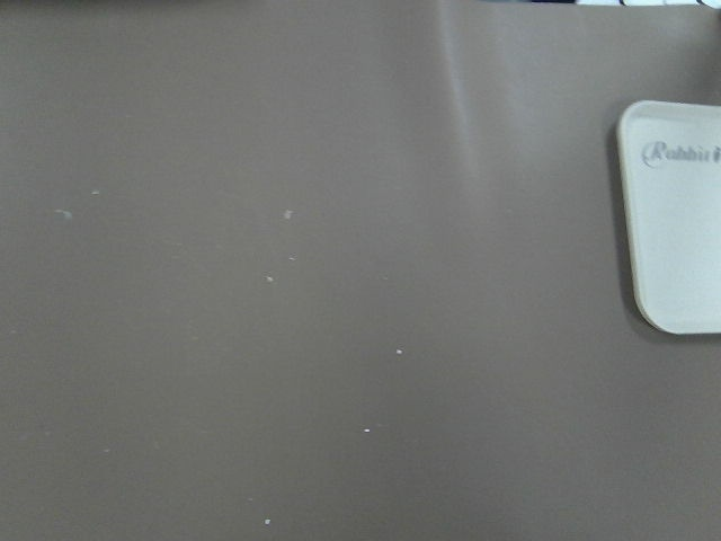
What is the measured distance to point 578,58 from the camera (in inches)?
19.77

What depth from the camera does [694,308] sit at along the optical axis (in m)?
0.47

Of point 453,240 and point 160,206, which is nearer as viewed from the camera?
point 160,206

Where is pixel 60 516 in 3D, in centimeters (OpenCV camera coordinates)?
(-20.3, 16.4, 35.2)

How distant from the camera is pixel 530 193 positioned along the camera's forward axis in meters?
0.46

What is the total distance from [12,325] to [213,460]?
17.2cm

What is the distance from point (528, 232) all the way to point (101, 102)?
1.206 ft

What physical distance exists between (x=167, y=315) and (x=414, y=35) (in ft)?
1.07

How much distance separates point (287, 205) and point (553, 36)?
309 millimetres

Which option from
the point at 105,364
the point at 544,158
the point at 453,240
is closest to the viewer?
the point at 105,364

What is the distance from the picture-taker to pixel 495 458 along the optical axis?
41.0 centimetres

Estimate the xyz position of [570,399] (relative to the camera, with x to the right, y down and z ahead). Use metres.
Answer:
(0.172, 0.104, 0.431)

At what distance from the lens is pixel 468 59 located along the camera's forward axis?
48.1 centimetres

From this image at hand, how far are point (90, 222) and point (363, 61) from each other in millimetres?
263

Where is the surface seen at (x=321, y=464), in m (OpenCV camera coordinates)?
(-0.029, 0.141, 0.387)

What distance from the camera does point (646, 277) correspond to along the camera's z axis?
463 millimetres

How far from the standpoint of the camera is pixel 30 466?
35.5 cm

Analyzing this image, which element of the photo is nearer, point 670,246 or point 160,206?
point 160,206

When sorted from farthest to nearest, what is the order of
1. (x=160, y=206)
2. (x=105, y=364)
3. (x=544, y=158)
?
(x=544, y=158), (x=160, y=206), (x=105, y=364)

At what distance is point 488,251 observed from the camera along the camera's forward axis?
445mm

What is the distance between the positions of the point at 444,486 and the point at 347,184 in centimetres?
25.1

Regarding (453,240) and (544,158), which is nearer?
(453,240)

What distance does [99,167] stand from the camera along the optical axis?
405 mm
